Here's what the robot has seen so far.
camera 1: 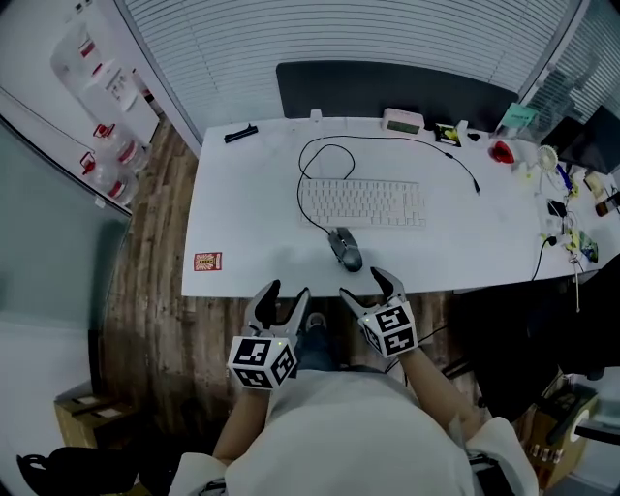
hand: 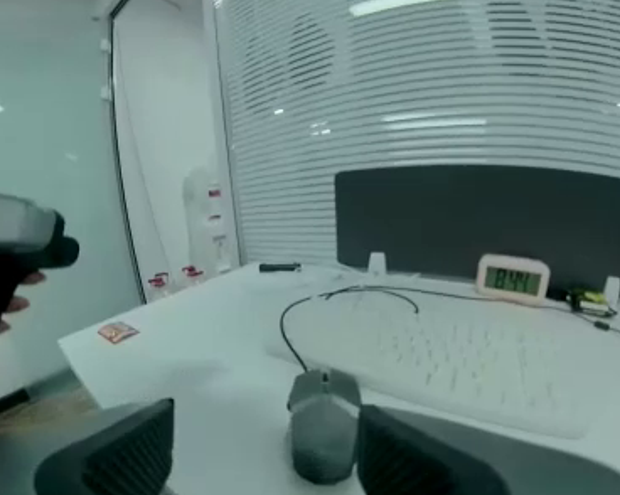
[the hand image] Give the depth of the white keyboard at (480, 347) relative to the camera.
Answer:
11.0 in
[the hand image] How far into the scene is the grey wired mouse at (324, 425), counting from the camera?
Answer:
6.2 in
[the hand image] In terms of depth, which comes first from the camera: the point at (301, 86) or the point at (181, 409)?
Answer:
the point at (181, 409)
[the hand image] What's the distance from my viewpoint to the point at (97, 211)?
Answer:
44.2 in
